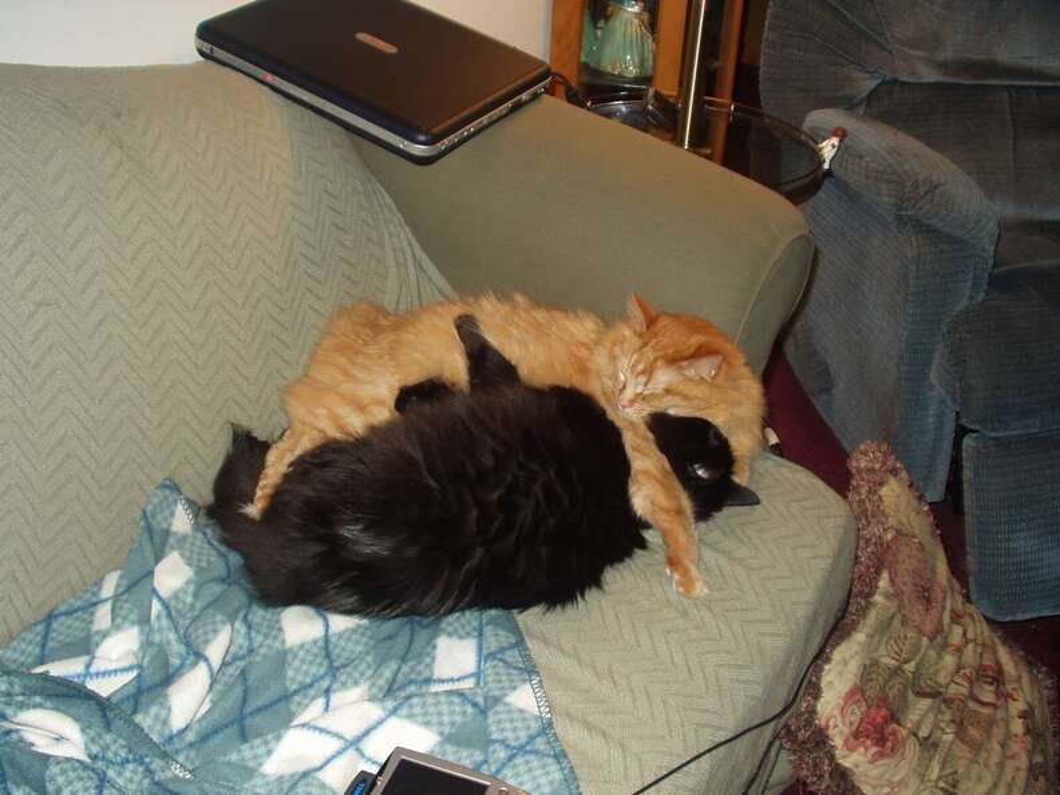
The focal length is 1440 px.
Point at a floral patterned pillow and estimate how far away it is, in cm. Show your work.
Location: (916, 671)
Edges: (857, 451), (953, 791)
Size in pixels = sqrt((953 - 857)**2 + (791 - 451)**2) = 353 px
Actual size ~ 35.6 cm
Distance = focal length * actual size / size in pixels = 1440 * 35.6 / 353 = 145.2 cm
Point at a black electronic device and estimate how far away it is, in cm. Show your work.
Location: (427, 778)
Edges: (358, 775), (529, 794)
Size in pixels = sqrt((529 - 358)**2 + (794 - 775)**2) = 172 px
Actual size ~ 12.7 cm
Distance = focal length * actual size / size in pixels = 1440 * 12.7 / 172 = 106.3 cm
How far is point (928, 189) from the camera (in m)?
1.540
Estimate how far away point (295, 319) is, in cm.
136.0
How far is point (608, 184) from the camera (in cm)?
134.4
